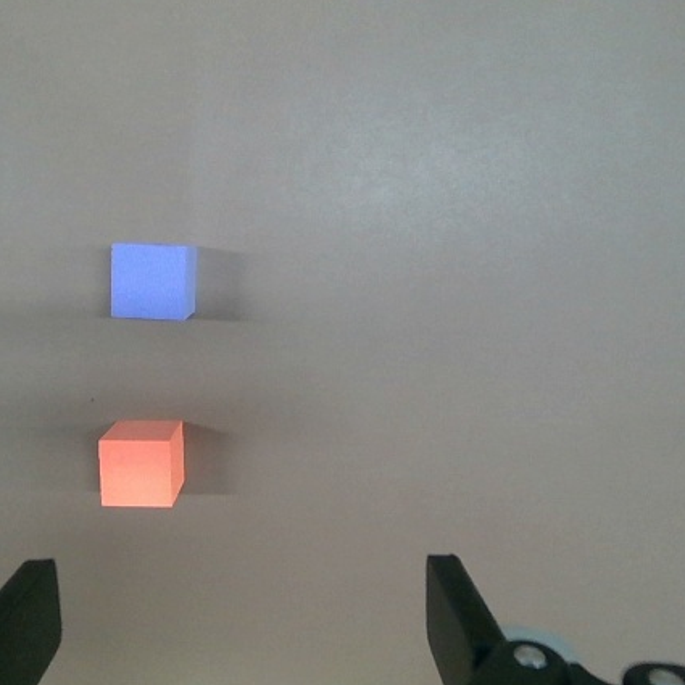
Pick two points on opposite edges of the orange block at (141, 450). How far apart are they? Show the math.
True size ≈ 7.8 cm
Edge pixels: (141, 419), (141, 506)
Apparent size = 506 − 419 = 87 px
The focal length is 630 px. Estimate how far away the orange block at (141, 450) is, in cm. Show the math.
Depth = focal length × true size / apparent size = 630 × 7.8 / 87 = 56.5 cm
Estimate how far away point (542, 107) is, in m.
0.525
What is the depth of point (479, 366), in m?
0.569
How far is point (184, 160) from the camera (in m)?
0.539
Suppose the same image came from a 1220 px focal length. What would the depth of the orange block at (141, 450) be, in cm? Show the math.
Depth = focal length × true size / apparent size = 1220 × 7.8 / 87 = 109.4 cm
